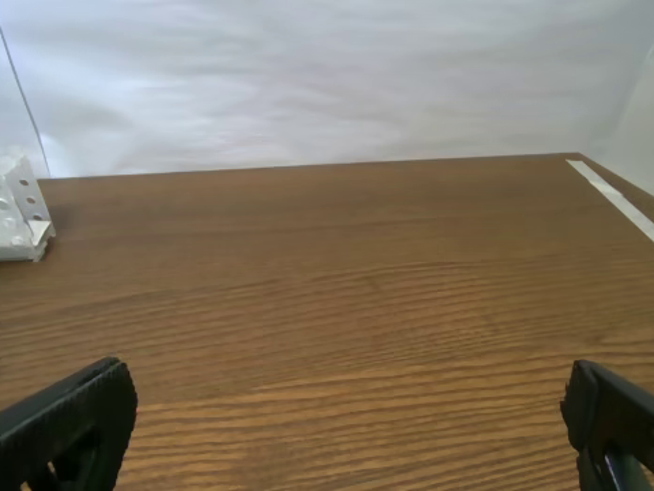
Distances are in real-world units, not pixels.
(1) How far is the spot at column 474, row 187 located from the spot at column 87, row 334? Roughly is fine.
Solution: 46 centimetres
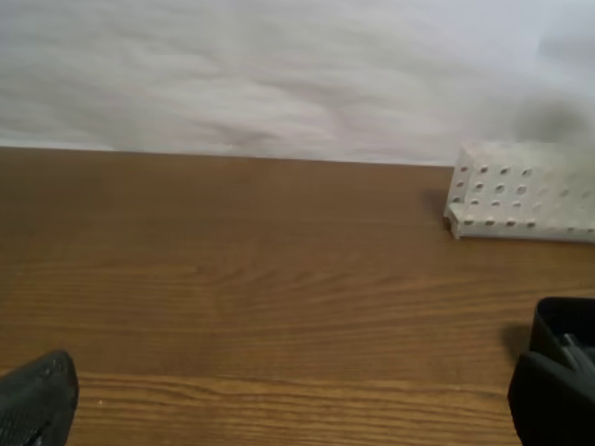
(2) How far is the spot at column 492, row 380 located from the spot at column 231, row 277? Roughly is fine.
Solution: 22 centimetres
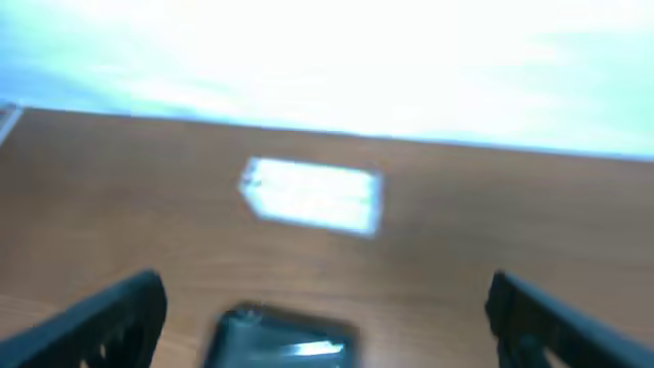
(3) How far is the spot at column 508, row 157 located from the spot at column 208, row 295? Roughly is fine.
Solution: 51 centimetres
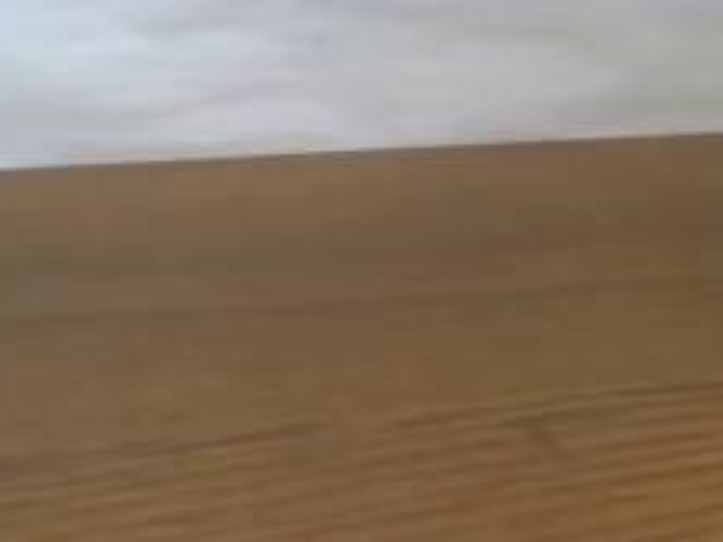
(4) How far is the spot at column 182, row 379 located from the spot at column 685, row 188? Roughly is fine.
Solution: 31 centimetres
